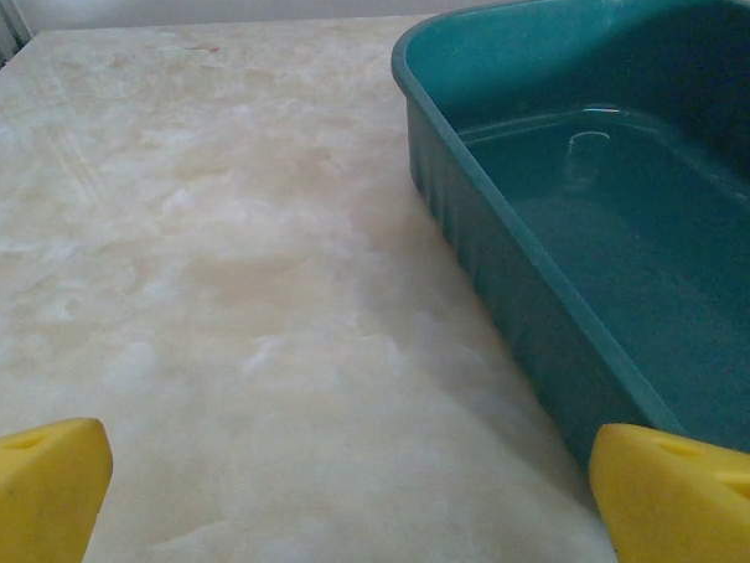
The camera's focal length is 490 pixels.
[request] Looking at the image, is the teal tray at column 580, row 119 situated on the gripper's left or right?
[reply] right
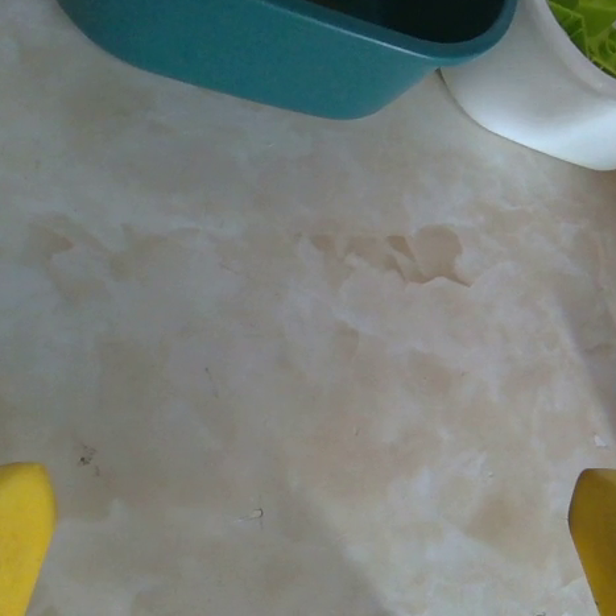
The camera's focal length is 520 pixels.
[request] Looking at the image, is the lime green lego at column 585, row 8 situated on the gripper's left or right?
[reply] right
